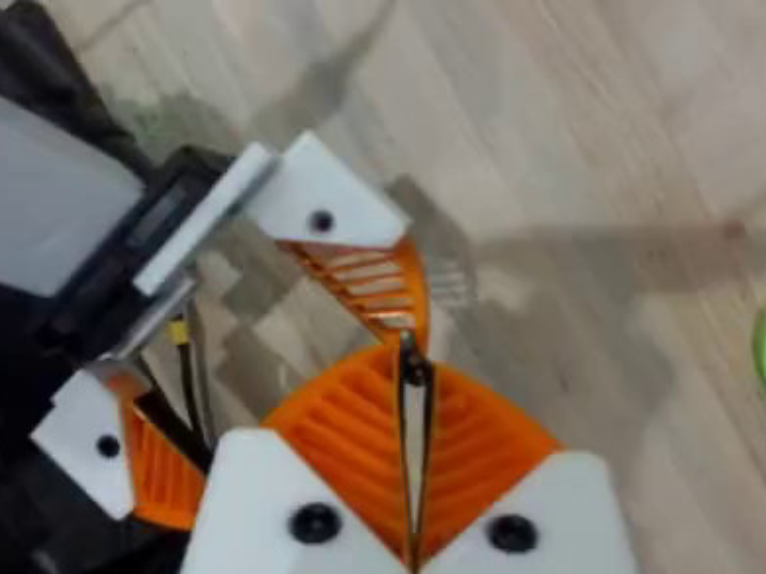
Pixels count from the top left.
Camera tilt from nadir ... 12 degrees
